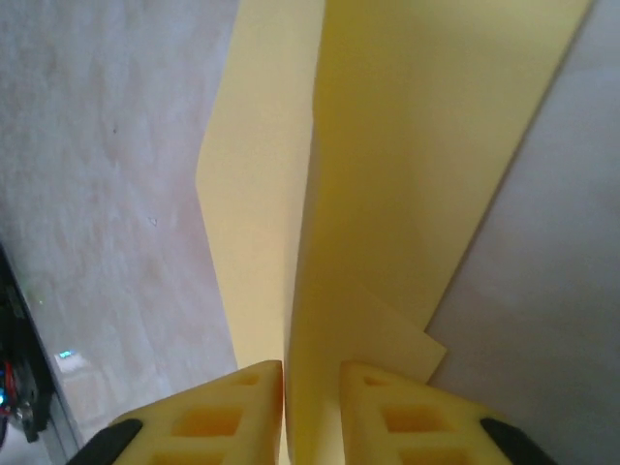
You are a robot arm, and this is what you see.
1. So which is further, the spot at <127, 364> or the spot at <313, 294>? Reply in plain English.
As for the spot at <127, 364> and the spot at <313, 294>, the farther away is the spot at <127, 364>.
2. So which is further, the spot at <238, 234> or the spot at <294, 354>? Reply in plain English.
As for the spot at <238, 234> and the spot at <294, 354>, the farther away is the spot at <238, 234>.
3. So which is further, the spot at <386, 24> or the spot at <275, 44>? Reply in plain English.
As for the spot at <386, 24> and the spot at <275, 44>, the farther away is the spot at <275, 44>.
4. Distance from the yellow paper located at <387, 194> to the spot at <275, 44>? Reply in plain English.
The Euclidean distance from the spot at <275, 44> to the yellow paper located at <387, 194> measures 59 mm.
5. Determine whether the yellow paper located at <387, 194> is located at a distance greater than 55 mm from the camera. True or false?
True.
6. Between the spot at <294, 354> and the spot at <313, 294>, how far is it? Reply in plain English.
Measured point to point, the spot at <313, 294> and the spot at <294, 354> are 19 mm apart.
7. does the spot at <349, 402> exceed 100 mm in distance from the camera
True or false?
False.
